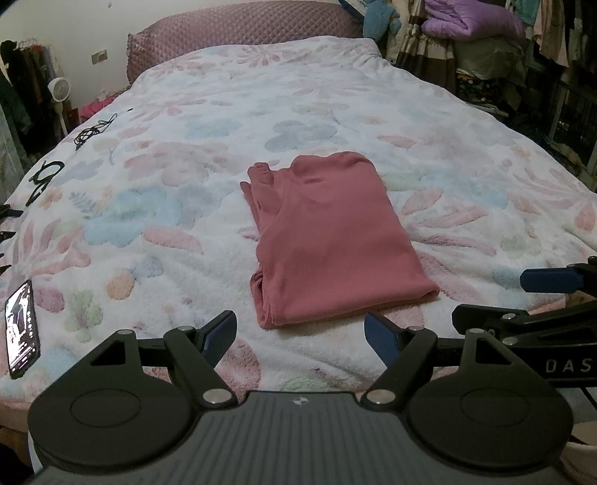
farther from camera (the surface at (114, 417) vs the blanket at pixel (149, 239)): blanket at pixel (149, 239)
farther from camera (the surface at (244, 297) vs the surface at (410, 193)): surface at (410, 193)
dist the surface at (419, 361) to the surface at (397, 279) (centimetres): 20.5
